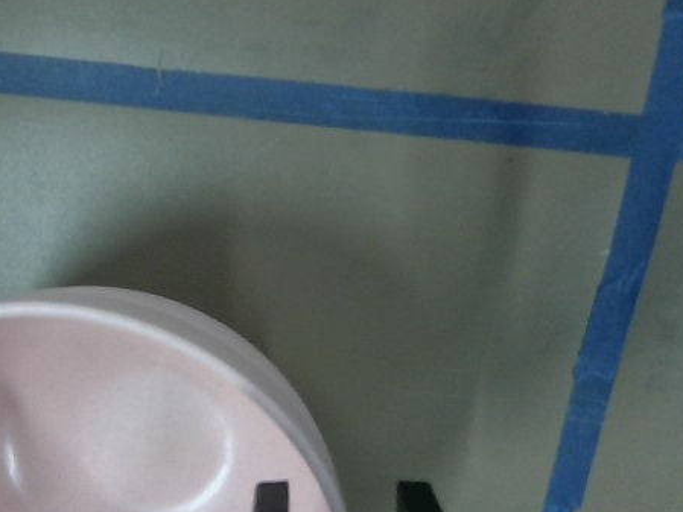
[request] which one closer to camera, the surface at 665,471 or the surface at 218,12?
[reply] surface at 218,12
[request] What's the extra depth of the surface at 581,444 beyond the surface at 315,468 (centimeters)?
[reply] 5.7
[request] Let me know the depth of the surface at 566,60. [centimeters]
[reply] 16.6
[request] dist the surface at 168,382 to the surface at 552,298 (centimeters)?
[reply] 10.3
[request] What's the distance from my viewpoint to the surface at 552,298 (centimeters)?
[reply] 18.2
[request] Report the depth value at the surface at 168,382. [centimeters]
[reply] 18.8
